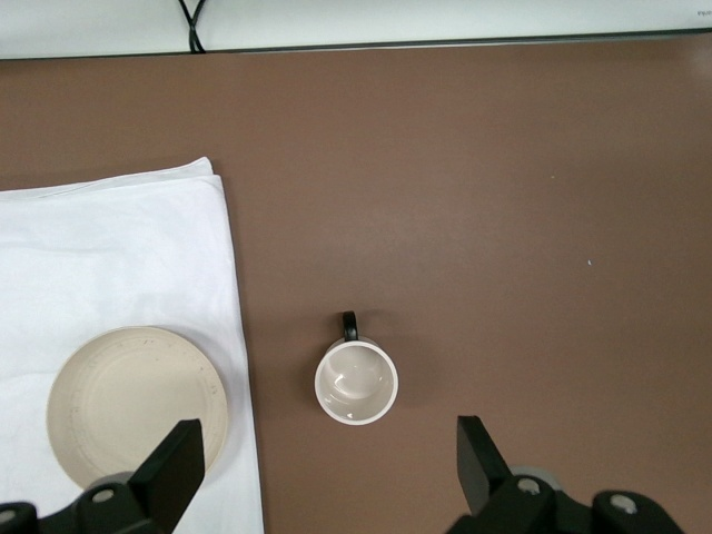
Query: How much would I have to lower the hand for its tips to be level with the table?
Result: Around 411mm
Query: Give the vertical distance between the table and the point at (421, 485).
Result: Around 0mm
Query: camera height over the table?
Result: Around 576mm
